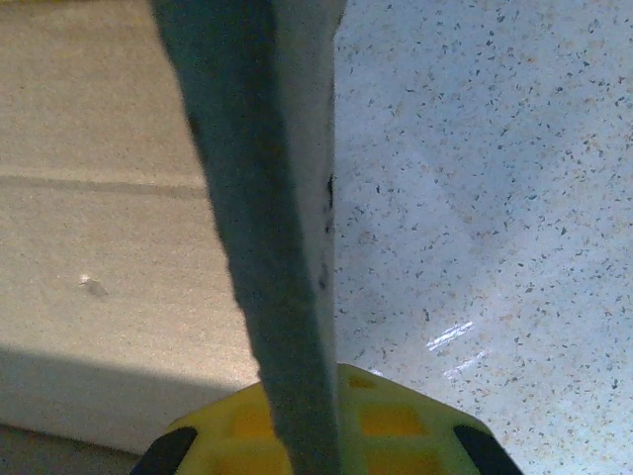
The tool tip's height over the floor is 0.12 m.
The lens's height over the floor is 0.21 m.
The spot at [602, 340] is 0.00 m above the floor.
